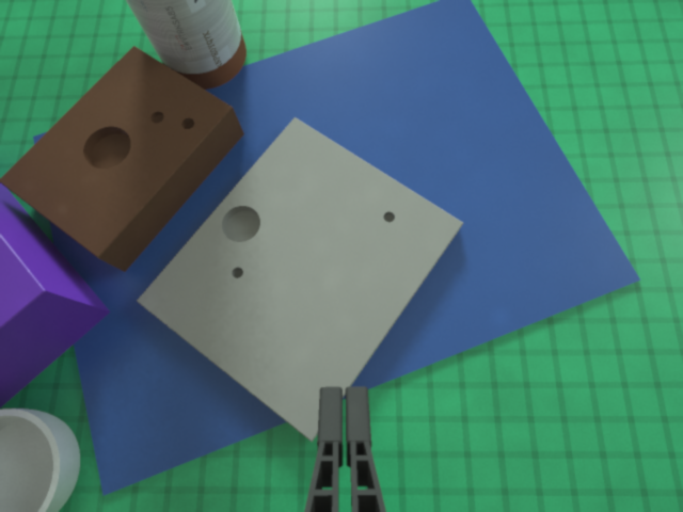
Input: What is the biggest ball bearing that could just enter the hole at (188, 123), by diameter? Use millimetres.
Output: 7 millimeters.
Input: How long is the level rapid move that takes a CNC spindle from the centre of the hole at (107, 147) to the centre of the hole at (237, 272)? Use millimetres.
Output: 98 millimeters.
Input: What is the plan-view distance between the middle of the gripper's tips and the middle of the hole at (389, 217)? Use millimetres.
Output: 97 millimeters.
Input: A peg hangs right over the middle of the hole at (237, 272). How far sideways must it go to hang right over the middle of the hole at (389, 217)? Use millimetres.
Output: 88 millimeters.
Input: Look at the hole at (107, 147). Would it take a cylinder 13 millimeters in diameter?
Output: Yes.
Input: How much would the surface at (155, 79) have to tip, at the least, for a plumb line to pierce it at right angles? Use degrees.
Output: 0 deg.
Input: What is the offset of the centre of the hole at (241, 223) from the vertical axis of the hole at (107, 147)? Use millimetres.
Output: 81 millimeters.
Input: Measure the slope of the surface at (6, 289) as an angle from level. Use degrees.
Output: 0 deg.
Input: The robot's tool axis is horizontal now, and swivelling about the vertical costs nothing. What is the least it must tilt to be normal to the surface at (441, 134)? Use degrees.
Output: 90 deg.
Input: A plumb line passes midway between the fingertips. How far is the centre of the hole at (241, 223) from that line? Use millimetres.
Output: 109 millimeters.
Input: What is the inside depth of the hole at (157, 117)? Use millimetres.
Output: 3 millimeters.
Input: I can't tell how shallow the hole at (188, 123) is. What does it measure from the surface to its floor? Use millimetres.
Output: 4 millimeters.
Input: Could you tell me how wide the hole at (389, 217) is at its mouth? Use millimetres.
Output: 6 millimeters.
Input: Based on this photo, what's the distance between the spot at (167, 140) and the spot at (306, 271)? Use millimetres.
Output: 105 millimeters.
